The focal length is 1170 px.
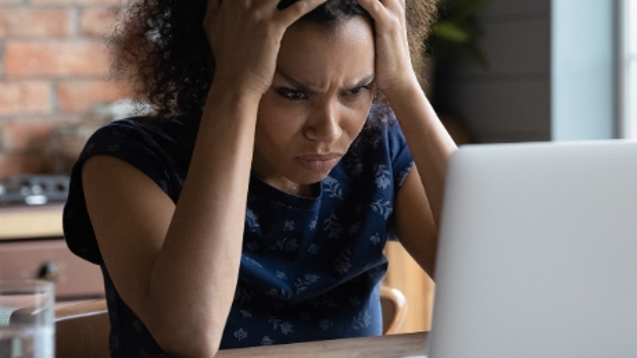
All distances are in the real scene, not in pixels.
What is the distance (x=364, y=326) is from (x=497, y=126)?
154 cm

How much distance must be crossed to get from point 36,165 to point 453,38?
3.55 feet

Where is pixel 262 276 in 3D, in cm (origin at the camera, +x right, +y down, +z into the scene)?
(-7, 12, 143)

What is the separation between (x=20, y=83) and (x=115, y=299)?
1538 millimetres

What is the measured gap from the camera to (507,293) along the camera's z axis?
35.8 inches

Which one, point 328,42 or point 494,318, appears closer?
point 494,318

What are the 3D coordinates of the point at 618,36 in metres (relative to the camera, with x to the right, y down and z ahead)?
(0.73, -0.35, 2.82)

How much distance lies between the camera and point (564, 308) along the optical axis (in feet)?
3.08

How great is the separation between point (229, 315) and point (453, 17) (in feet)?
5.61

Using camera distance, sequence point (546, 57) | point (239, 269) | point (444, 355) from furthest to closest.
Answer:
point (546, 57), point (239, 269), point (444, 355)

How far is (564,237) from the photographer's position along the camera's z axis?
0.92 metres

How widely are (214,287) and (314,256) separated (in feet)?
0.98

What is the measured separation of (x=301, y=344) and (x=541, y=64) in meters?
1.72

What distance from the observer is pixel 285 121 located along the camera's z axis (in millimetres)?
1372

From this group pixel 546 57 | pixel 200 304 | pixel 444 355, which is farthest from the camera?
pixel 546 57

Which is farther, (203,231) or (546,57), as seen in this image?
(546,57)

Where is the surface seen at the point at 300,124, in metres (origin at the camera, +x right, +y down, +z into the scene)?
(-0.02, -0.06, 1.37)

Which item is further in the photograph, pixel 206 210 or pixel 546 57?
pixel 546 57

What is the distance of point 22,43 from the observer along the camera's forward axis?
2848 mm

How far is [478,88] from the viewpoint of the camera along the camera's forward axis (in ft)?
9.92

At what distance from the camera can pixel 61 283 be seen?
2453 millimetres

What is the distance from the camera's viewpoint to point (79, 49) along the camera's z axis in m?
2.91

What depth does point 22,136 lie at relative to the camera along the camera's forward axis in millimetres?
2862
